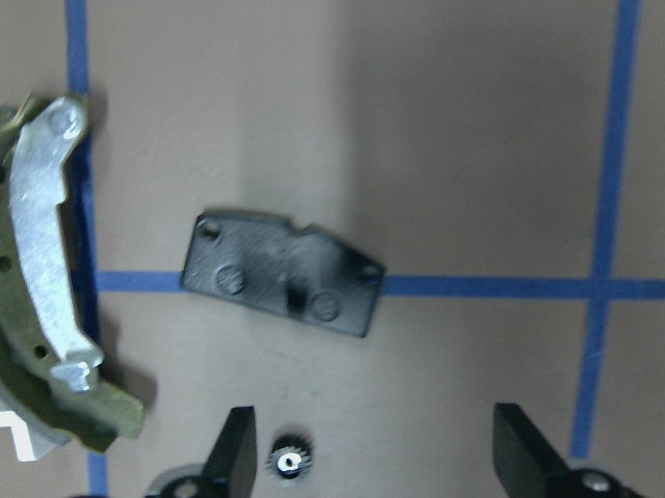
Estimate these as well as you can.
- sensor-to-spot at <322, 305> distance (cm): 22
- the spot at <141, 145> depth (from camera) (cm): 22
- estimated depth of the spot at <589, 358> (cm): 23
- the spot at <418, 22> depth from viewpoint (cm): 21
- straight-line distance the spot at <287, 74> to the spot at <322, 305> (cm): 10
